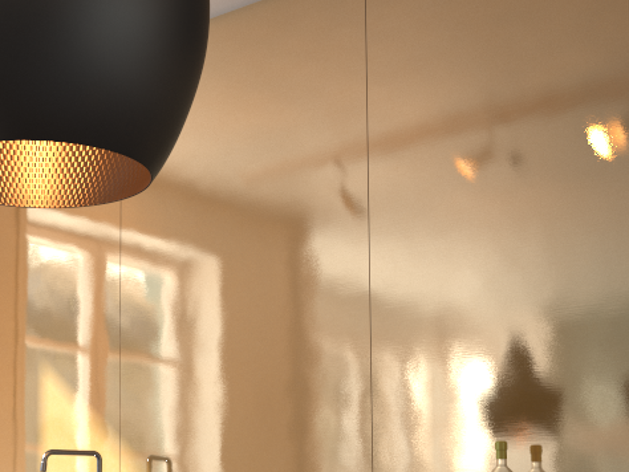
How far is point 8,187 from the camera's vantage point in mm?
1533

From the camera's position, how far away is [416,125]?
3.74 metres

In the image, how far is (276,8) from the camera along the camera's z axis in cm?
415

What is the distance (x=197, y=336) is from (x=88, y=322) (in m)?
0.55

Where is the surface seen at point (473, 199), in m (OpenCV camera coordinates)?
(0.46, -0.10, 3.57)

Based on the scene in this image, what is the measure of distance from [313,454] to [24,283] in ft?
5.17

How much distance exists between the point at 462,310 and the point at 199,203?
3.68 feet

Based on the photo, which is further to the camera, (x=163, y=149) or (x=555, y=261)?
(x=555, y=261)

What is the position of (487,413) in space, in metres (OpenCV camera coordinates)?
(0.50, 0.51, 3.41)

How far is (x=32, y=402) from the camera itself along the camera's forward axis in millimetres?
4498

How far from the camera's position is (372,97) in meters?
3.85

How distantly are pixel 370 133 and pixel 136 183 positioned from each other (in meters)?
2.37

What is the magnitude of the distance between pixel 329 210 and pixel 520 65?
0.73 meters

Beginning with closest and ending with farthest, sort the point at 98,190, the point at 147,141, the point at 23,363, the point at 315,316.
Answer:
the point at 147,141 → the point at 98,190 → the point at 315,316 → the point at 23,363

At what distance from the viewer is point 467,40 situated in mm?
3694

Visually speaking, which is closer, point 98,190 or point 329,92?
point 98,190

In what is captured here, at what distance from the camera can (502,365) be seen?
134 inches

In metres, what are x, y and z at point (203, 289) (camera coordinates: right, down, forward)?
(-0.38, 0.18, 4.10)

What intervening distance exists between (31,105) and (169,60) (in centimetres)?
17

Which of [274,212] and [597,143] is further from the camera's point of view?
[274,212]

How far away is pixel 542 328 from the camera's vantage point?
11.1ft

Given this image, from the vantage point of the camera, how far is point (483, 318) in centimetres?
348

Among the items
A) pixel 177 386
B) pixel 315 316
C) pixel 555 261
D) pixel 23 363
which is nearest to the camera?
pixel 555 261
